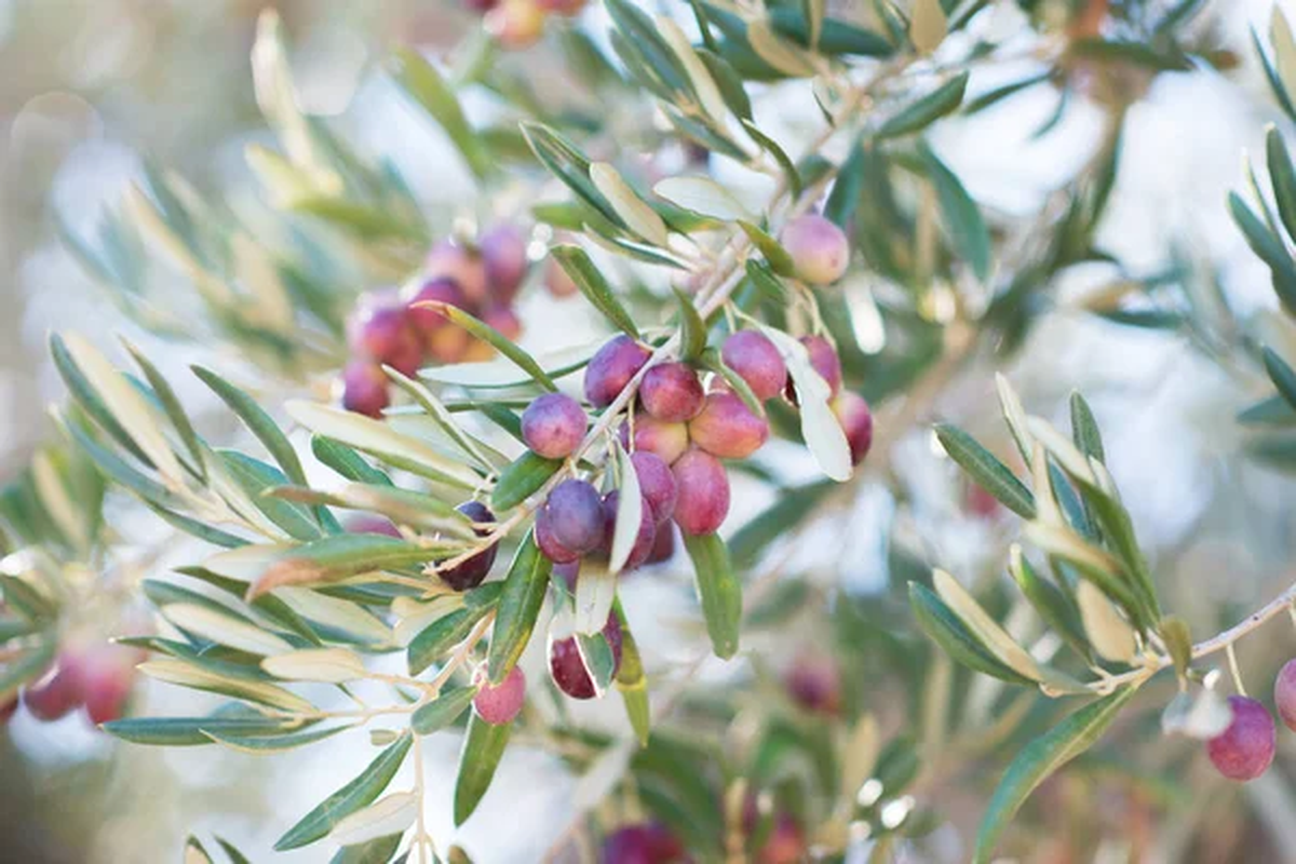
How much is the width of the purple olive at pixel (1245, 741)? I need it in millimetres. Reply in plain English.
Something like 17 millimetres.

What's the real length of the red-purple olive at pixel (478, 560), longest dimension? I need it in millimetres. Reply in plain English.
19 millimetres end to end.

In the real world, how long is the cluster of olives at pixel (428, 327)? I need it in millimetres. Reply in plain English.
Probably 72 millimetres.

Which of the cluster of olives at pixel (428, 327) and the purple olive at pixel (1245, 741) is at the greater distance from the camera? Reply in plain English.
It would be the cluster of olives.

What is the Euclidean distance between the cluster of olives at pixel (428, 327) and the purple olive at pixel (1245, 741)? I need it in millimetres. Reply in plain English.
279 millimetres

